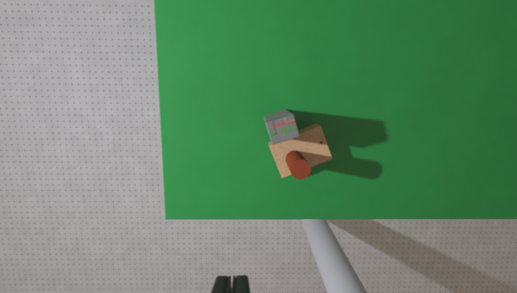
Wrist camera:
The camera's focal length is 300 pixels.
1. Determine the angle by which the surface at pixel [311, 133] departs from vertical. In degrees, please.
90
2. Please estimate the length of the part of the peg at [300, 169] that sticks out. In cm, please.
5.7
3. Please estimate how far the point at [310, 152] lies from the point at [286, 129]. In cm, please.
9.4
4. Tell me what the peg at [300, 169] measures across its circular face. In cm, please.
2.6
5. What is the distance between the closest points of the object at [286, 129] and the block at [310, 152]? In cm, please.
1.1
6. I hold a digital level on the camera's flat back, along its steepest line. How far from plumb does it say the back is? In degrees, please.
79
